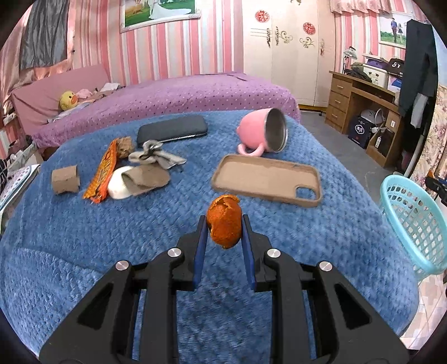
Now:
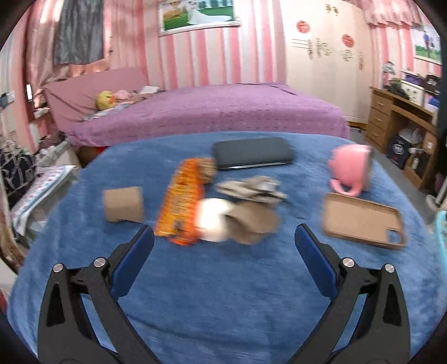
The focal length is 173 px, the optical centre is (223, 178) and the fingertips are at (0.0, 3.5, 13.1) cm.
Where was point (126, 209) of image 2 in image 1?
[66, 182]
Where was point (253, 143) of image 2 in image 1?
[172, 122]
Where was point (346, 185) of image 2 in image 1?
[251, 147]
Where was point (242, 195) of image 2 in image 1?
[138, 159]
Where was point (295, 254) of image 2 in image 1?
[178, 204]
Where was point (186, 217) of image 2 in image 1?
[103, 182]
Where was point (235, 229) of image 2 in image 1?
[129, 184]
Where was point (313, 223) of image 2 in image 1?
[204, 180]
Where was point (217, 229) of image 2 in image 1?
[121, 188]
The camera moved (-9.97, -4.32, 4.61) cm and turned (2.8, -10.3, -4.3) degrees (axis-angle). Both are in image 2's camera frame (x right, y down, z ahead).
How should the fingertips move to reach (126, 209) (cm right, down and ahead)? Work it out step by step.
Same point in image 1: (66, 182)
Lens distortion: too large to triangulate
Depth by eye ~ 20.5 cm
Right of the camera ~ -13.2 cm
Down from the camera ~ 4.2 cm
From the fingertips = (right, down, depth) - fingertips = (-13.2, 4.2, 20.5) - (0.0, 3.5, 13.1) = (-13.2, 0.7, 7.4) cm
Between the fingers? no
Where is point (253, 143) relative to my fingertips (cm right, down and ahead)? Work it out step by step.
Same point in image 1: (172, 122)
Lens distortion: too large to triangulate
Depth by eye ~ 34.5 cm
Right of the camera ~ 6.2 cm
Down from the camera ~ -7.0 cm
From the fingertips = (right, down, depth) - fingertips = (6.2, -7.0, 34.5) - (0.0, 3.5, 13.1) = (6.2, -10.5, 21.4) cm
Between the fingers? no
